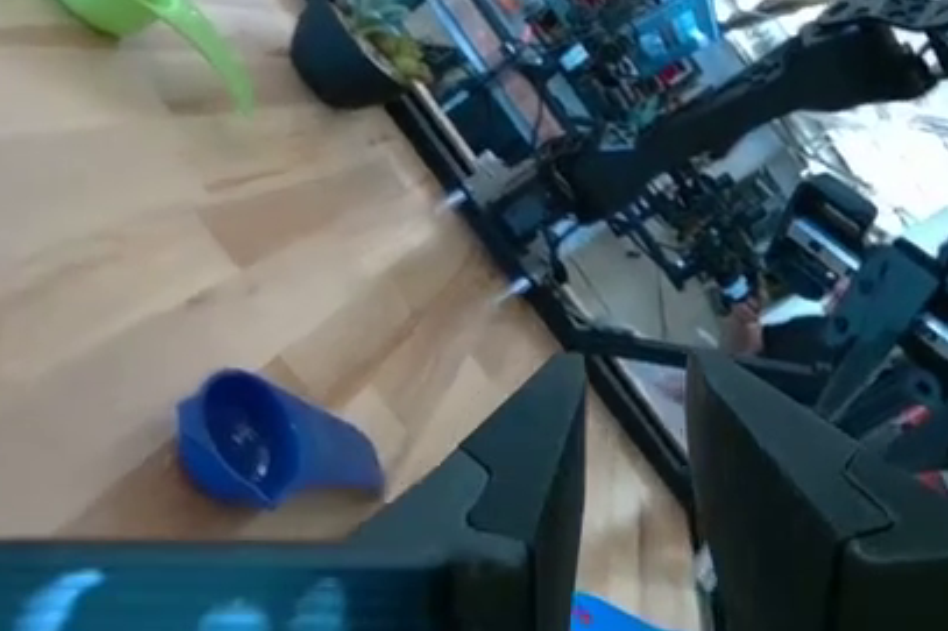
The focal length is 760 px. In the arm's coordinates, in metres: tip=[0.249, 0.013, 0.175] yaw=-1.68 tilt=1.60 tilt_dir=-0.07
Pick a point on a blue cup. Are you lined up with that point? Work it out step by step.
Blue cup: at (269, 448)
Going straight down, the gripper lands: below the image
Error right in the image: about 0.013 m
Error up in the image: about 0.172 m
Image right, in the arm's axes = (cos(yaw), sin(yaw)) = (cos(-1.68), sin(-1.68)) = (-0.109, -0.994)
Image up, in the arm's axes = (-sin(yaw), cos(yaw)) = (0.994, -0.109)
Move = error right * image right + error up * image up = 0.013 * (-0.109, -0.994) + 0.172 * (0.994, -0.109) = (0.170, -0.032) m
Target = tip + move = (0.249, 0.013) + (0.170, -0.032) = (0.419, -0.019) m
Distance to move = sqrt(0.170^2 + (-0.032)^2) = 0.173 m
Lined up (within 0.02 m)? 0.173 >= 0.02, so no
